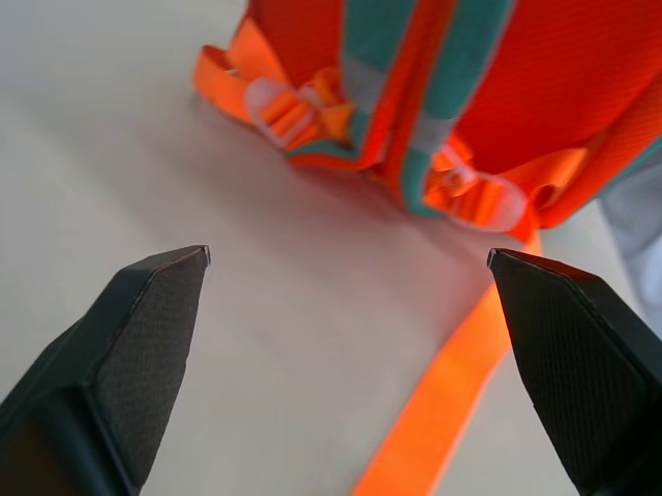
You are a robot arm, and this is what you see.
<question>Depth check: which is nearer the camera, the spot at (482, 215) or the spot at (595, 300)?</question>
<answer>The spot at (595, 300).</answer>
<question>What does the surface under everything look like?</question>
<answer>Plain, smooth light grey surface</answer>
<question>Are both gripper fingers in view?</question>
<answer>Yes, one on each side</answer>
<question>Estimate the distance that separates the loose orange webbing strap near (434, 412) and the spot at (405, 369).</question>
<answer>Approximately 0.8 inches.</answer>
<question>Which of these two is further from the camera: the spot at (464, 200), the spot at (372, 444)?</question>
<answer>The spot at (464, 200).</answer>
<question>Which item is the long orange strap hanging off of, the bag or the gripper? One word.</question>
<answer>Bag</answer>
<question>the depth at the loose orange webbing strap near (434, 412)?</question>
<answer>Approximately 6.0 inches.</answer>
